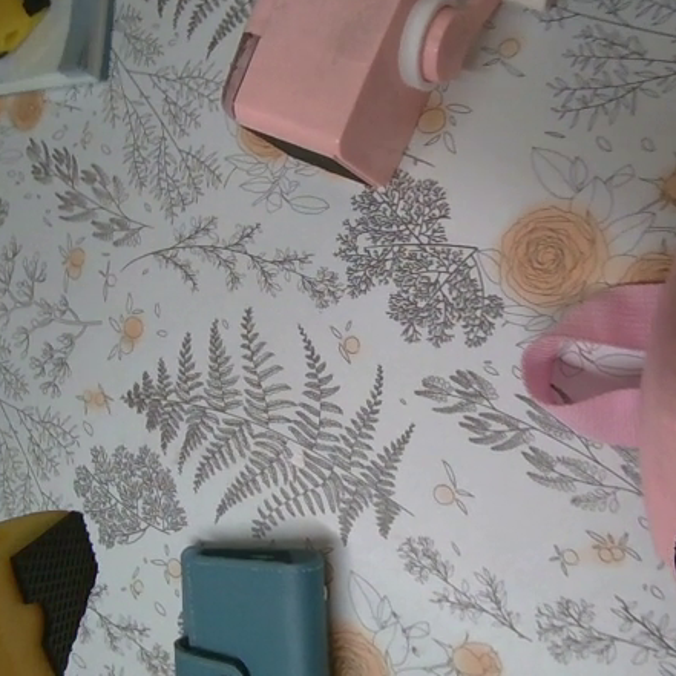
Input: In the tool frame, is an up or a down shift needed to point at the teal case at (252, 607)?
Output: Down
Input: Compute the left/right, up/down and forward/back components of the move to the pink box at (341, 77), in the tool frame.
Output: Left by 13 mm / up by 56 mm / forward by 157 mm
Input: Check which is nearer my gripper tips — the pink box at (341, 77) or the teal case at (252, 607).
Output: The pink box
